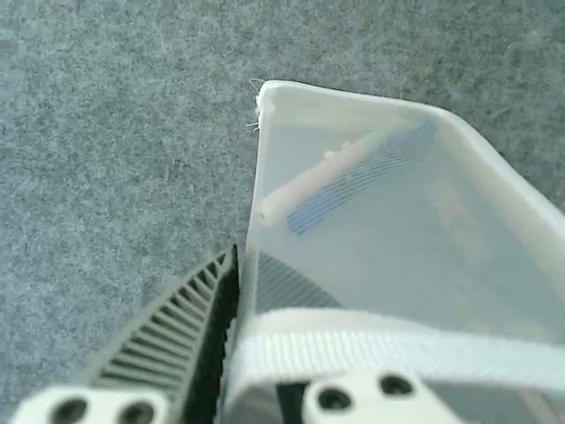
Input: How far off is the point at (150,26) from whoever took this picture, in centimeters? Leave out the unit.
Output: 25.2
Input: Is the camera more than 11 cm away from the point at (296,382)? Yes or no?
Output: no
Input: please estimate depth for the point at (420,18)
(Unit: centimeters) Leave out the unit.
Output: 24.8
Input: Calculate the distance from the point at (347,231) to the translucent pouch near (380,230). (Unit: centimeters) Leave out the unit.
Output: 1.6
